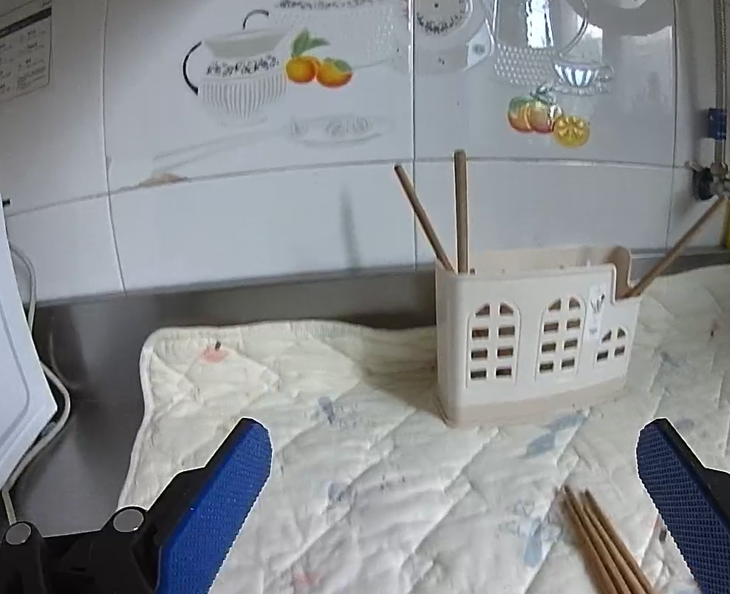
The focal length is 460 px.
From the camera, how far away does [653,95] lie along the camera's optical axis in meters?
0.42

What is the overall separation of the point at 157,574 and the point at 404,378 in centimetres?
41.2

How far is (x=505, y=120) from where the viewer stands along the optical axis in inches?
17.06

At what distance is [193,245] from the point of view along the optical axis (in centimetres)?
45.7

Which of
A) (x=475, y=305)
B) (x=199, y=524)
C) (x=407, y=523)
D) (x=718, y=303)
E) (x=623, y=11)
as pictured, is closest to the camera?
(x=199, y=524)

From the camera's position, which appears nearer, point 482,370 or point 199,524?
point 199,524

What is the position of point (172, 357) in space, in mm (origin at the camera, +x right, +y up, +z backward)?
(-205, -62, -448)

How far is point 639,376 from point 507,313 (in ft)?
0.68

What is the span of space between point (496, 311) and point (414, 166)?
18.0cm

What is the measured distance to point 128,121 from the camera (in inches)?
15.98

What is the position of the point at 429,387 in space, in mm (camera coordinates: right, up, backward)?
(64, -91, -453)

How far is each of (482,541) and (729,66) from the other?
0.64m

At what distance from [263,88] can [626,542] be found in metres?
0.49

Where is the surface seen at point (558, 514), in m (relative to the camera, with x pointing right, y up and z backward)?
(0.129, -0.155, -0.274)

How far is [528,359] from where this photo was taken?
0.37 m

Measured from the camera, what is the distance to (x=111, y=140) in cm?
41.0

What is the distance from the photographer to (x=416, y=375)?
1.541 feet

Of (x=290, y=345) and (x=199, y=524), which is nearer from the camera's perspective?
(x=199, y=524)

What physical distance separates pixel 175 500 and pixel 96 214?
18.08 inches

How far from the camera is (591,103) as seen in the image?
429 mm

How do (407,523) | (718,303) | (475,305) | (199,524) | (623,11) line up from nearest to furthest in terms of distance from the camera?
(199,524), (407,523), (475,305), (623,11), (718,303)

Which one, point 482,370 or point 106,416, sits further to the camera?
point 106,416

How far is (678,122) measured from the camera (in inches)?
17.21
